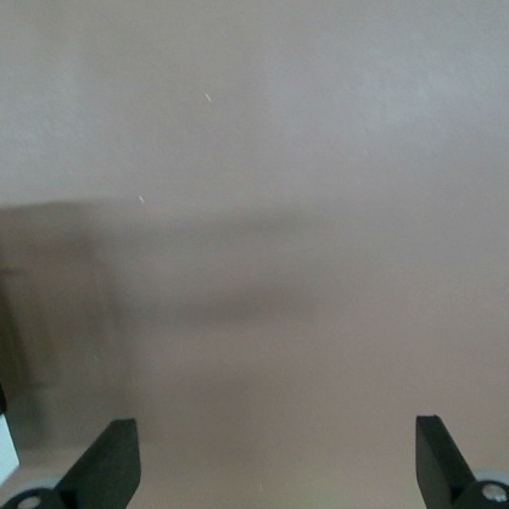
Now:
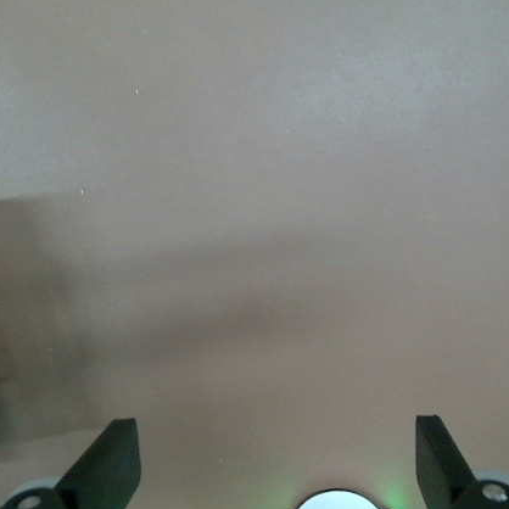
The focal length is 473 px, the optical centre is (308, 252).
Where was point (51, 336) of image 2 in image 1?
[97, 345]
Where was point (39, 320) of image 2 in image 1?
[86, 327]
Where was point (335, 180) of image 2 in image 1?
[410, 206]
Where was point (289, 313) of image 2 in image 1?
[347, 342]
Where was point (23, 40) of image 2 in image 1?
[93, 38]
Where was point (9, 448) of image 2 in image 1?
[46, 453]
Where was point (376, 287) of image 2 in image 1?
[443, 322]
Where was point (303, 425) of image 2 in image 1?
[351, 458]
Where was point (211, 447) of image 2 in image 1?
[252, 472]
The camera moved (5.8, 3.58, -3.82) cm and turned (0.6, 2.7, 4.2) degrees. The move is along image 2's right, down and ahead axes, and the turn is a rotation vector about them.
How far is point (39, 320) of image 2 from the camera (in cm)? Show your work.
Same point in image 1: (86, 327)
Lens distortion: small
Without the rotation = (86, 327) rotated by (-0.6, -2.7, -4.2) degrees = (64, 351)
Shift in y = 351 - 320 = 31 px
Pixels from centre = 351 - 252 = 99 px
Depth = (focal length · move down - pixels from centre · move ahead) / shift = (473 · 3.58 - 99 · (-3.82)) / 31 = (1693.34 - (-378.18)) / 31 = 2071.52 / 31 = 66.8 cm
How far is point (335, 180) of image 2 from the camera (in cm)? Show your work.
Same point in image 1: (410, 206)
Lens distortion: small
Without the rotation = (410, 206) rotated by (-0.6, -2.7, -4.2) degrees = (383, 205)
Shift in x = 383 - 335 = 48 px
Pixels from centre = 383 - 308 = 75 px
Depth = (focal length · move right - pixels from centre · move ahead) / shift = (473 · 5.8 - 75 · (-3.82)) / 48 = (2743.4 - (-286.5)) / 48 = 3029.9 / 48 = 63.1 cm
